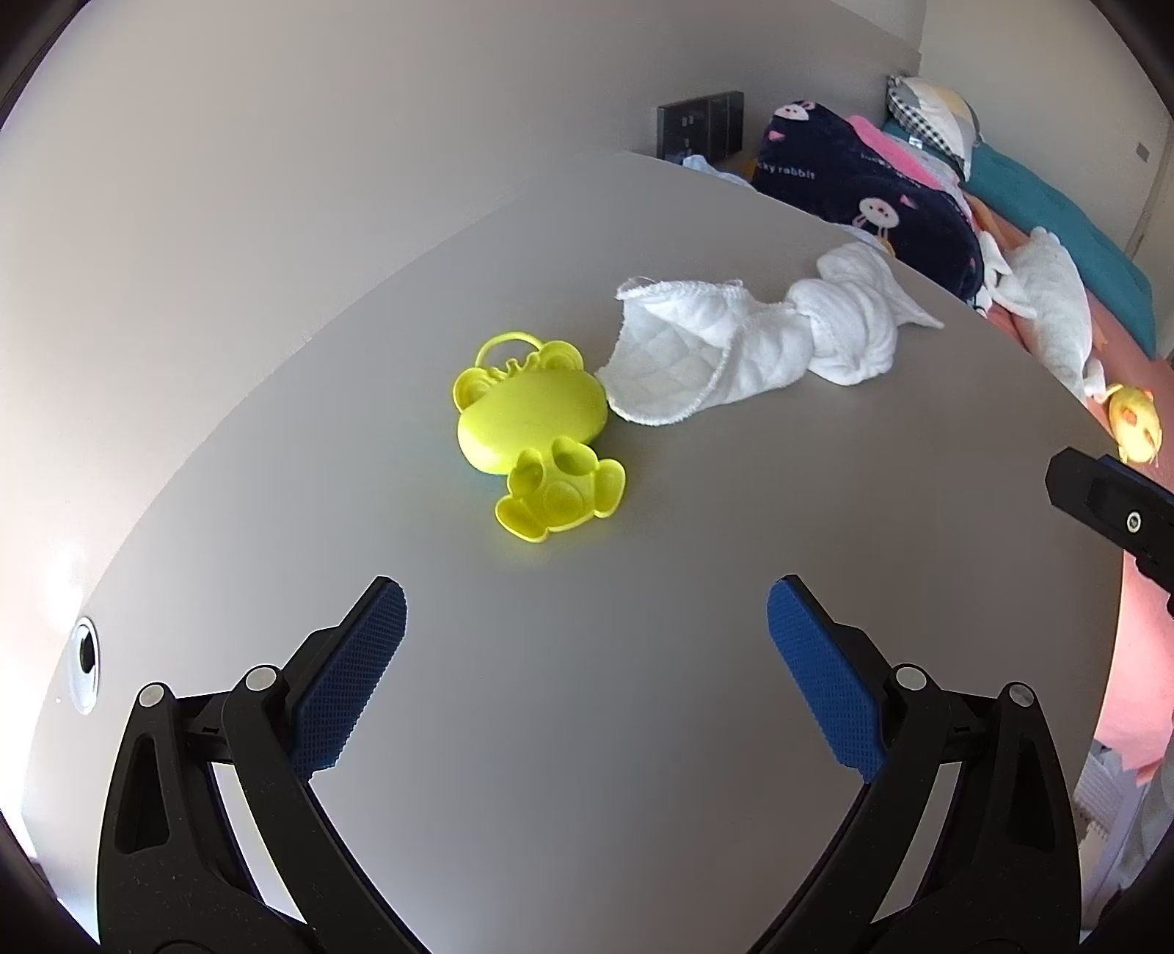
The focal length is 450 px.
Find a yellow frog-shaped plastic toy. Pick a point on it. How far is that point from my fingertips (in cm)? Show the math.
Where the fingertips would meet: pixel (588, 585), depth ≈ 13.1 cm
Yellow frog-shaped plastic toy: pixel (532, 419), depth ≈ 15.1 cm
Ahead = object depth - fingertip depth = 15.1 - 13.1 = 2.0 cm
Right of the fingertips ≈ -1.9 cm
Down from the fingertips ≈ -5.1 cm
Distance = √(ahead² + right² + down²) = √(2.0² + (-1.9)² + (-5.1)²) = 5.8 cm
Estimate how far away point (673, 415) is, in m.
0.155
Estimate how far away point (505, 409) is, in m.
0.151
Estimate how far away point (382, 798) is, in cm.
11.3
